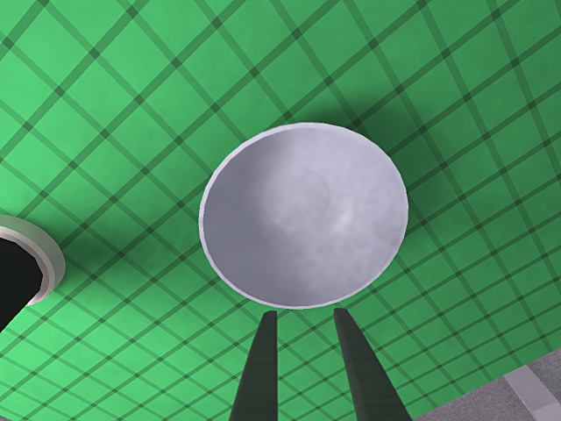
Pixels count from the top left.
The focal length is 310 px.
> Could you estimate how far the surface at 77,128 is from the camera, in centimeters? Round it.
24
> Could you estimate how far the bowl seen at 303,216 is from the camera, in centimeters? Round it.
28
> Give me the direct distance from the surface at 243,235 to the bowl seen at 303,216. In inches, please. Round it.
2
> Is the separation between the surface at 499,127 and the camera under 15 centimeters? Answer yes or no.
no
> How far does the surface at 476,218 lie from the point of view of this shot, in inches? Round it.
12
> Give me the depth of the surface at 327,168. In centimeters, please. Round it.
26
